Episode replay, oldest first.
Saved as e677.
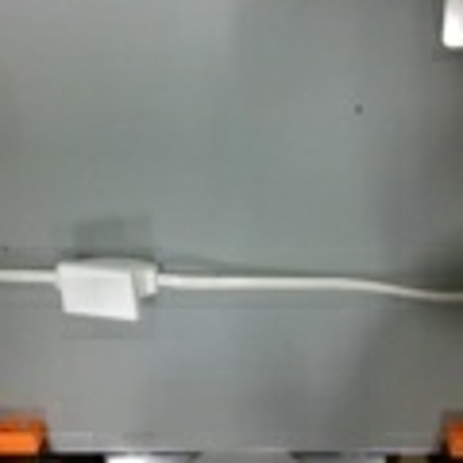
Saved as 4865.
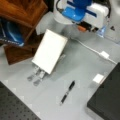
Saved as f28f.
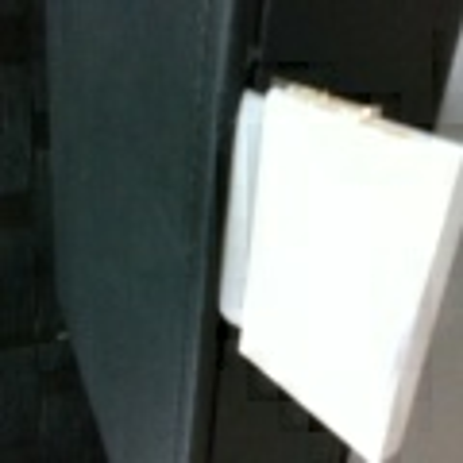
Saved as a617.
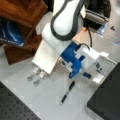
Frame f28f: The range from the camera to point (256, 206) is 8.7 cm.
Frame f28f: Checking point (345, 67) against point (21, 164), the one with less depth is point (345, 67).
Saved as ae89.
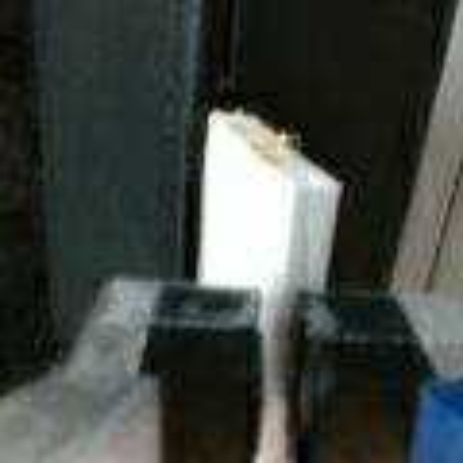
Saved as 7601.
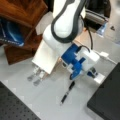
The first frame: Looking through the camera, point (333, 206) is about 32.9 cm away.
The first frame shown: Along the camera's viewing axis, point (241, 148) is 31.6 cm out.
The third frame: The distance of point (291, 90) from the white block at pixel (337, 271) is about 2.6 cm.
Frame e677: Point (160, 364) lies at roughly 37.1 cm from the camera.
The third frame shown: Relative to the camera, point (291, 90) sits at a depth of 8.1 cm.
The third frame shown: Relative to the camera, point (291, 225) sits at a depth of 8.2 cm.
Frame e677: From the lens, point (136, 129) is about 31.2 cm away.
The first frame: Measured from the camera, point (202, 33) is 29.3 cm away.
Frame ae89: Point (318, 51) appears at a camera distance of 8.9 cm.
